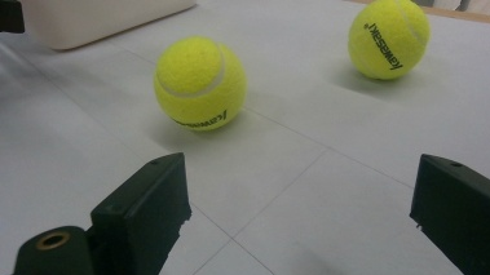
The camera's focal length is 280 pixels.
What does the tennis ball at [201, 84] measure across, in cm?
about 6 centimeters

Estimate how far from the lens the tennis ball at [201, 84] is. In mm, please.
about 180 millimeters

